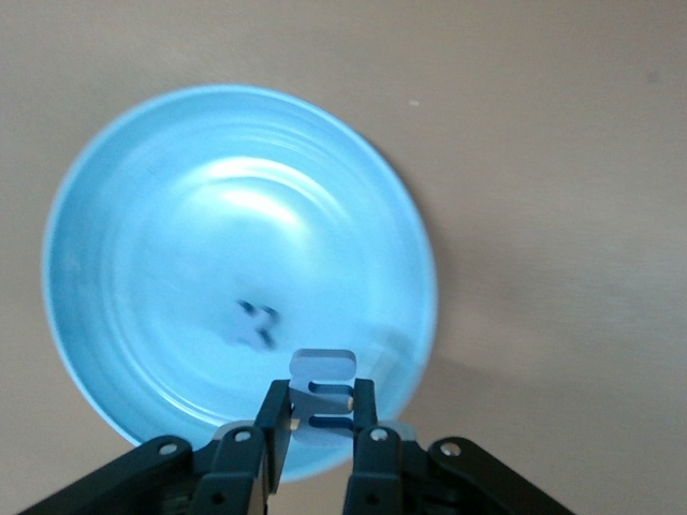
How far does the surface at [503, 259] sit from the blue plate at [140, 246], in cm?
19.2
Guess how far the surface at [649, 451] is from the lens. Use cm.
21.7
What's the depth to the blue plate at [140, 246], in cm?
22.3
Is the surface at [291, 126] more distant from the camera than 35 cm?
no
Guess how far the surface at [169, 310] is from the lens. Use cm.
22.8
Between the surface at [202, 349] and the surface at [291, 126], how far is it, in cm?
12.9
Depth of the surface at [164, 193] from the viewer, in cm?
21.6
